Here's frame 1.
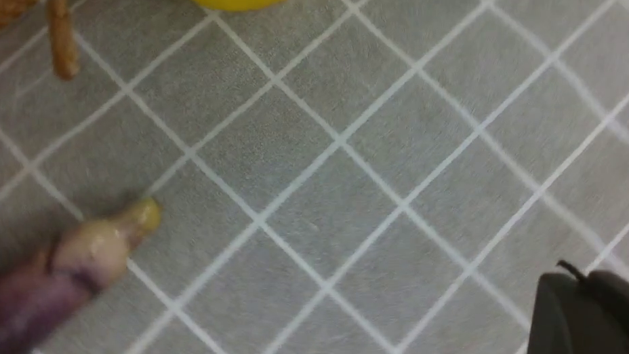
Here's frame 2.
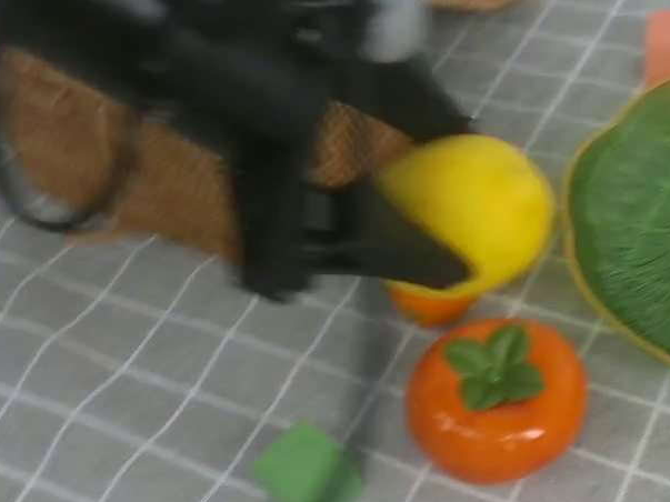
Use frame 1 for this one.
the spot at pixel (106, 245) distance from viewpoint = 0.23 metres
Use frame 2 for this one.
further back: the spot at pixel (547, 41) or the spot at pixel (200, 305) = The spot at pixel (547, 41)
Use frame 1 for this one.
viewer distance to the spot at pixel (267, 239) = 0.26 metres
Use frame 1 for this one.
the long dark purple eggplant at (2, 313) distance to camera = 0.22 metres
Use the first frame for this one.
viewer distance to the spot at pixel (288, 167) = 0.26 metres
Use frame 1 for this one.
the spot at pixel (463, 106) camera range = 0.27 metres
